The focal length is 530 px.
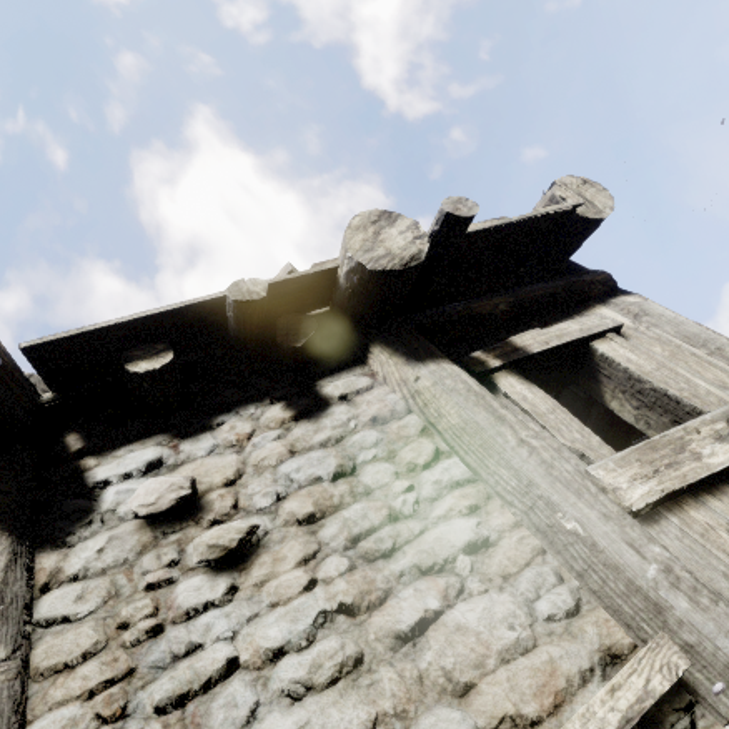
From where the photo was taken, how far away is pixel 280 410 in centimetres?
328

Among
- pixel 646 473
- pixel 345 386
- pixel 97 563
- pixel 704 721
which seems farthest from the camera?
pixel 345 386

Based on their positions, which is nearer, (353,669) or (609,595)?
(353,669)

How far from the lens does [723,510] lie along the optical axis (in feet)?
9.08

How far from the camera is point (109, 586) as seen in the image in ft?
7.54

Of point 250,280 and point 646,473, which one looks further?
point 250,280

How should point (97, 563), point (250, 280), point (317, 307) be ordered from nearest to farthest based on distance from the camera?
1. point (97, 563)
2. point (250, 280)
3. point (317, 307)

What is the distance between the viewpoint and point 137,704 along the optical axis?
189 centimetres

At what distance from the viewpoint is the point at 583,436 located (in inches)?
126

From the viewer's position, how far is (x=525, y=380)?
3.65 metres

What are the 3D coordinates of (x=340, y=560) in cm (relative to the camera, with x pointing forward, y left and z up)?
(240, 11, -89)

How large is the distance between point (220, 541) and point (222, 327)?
1.65 metres

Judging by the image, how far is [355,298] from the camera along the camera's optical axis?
354 centimetres

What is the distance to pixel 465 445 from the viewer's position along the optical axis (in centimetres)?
289

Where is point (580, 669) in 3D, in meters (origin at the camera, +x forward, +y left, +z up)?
(1.98, -0.80, -1.13)

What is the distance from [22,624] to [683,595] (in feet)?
8.55

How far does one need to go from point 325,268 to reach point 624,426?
3234 millimetres

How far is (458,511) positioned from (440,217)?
1.90m

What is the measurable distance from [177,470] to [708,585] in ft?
8.37

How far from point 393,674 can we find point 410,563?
50 cm

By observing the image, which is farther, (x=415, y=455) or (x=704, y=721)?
(x=415, y=455)

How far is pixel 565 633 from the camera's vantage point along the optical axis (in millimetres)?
2099

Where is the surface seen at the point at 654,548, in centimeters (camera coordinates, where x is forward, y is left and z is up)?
(229, -123, -78)
